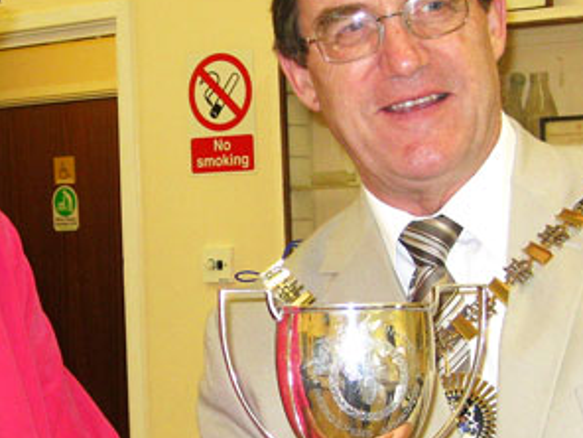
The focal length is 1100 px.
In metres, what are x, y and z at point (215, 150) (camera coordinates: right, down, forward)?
(-0.28, -0.25, 4.08)

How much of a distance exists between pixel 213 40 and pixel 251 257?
2.66ft

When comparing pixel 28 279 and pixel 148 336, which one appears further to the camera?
pixel 148 336

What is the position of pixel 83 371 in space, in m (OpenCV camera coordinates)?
(-1.10, 0.81, 5.75)

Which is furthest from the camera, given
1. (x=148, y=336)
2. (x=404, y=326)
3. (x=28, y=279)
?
(x=148, y=336)

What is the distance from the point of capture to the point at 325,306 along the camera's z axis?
1.21 m

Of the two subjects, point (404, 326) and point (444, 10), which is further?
point (444, 10)

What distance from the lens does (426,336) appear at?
124 centimetres

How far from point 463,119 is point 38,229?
185 inches

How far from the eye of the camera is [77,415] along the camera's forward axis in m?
1.71

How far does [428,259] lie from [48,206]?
459 centimetres

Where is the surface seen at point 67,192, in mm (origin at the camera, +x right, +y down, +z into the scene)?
(-1196, -143, 5839)

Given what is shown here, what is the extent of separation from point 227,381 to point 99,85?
4.38 meters

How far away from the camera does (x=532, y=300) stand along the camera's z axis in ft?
4.67

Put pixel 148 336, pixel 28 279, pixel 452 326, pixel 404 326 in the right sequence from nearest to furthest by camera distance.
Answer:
pixel 404 326 → pixel 452 326 → pixel 28 279 → pixel 148 336

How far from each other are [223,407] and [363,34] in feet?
1.88

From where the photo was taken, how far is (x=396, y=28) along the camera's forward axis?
1516mm

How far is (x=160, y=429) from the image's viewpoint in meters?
4.16

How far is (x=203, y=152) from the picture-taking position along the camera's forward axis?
410cm

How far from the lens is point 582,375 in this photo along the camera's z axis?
1365 mm

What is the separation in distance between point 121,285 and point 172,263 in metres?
1.48

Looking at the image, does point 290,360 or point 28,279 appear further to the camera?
point 28,279

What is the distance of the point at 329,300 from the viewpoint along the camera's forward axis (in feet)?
5.25
